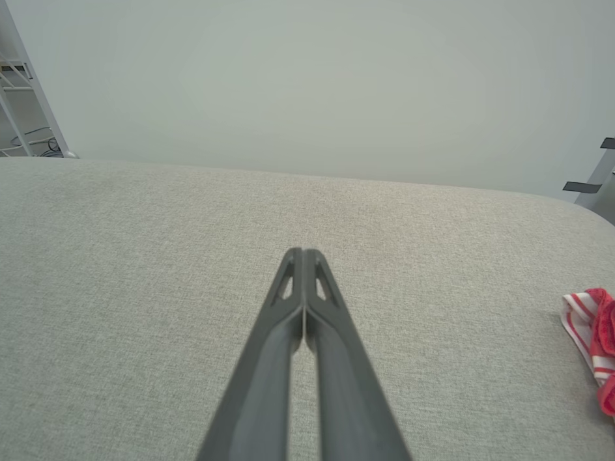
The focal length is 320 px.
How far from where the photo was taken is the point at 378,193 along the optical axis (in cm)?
44.5

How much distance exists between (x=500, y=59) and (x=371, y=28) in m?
0.218

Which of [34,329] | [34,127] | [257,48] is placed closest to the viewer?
[34,329]

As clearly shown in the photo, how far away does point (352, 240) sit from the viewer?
1.129 ft

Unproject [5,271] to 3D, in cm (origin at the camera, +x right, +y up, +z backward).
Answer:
(-29.7, -4.0, -29.2)

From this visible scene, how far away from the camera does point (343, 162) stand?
0.690 meters

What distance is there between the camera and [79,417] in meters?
0.202

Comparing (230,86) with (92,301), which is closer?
(92,301)

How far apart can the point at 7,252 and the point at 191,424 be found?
0.925 ft

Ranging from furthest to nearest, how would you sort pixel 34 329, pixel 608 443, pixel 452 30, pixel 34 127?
pixel 34 127 > pixel 452 30 > pixel 34 329 > pixel 608 443

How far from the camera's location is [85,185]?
1.383 ft

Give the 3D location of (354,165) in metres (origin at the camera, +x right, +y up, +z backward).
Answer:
(0.099, 0.140, -0.688)

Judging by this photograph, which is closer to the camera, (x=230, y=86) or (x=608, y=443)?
(x=608, y=443)

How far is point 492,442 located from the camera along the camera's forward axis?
203mm

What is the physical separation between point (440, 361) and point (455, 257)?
0.125 metres

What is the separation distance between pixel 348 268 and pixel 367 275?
0.019 metres

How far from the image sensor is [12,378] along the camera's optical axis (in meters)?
0.217

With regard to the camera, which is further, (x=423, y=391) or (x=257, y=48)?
(x=257, y=48)

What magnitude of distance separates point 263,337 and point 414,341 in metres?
0.214

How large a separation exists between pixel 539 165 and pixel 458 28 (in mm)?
307

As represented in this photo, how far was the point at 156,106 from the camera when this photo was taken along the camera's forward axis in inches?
26.66

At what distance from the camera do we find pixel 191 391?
0.218 metres

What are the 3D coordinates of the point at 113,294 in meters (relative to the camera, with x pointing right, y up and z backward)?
(-0.172, -0.057, -0.274)
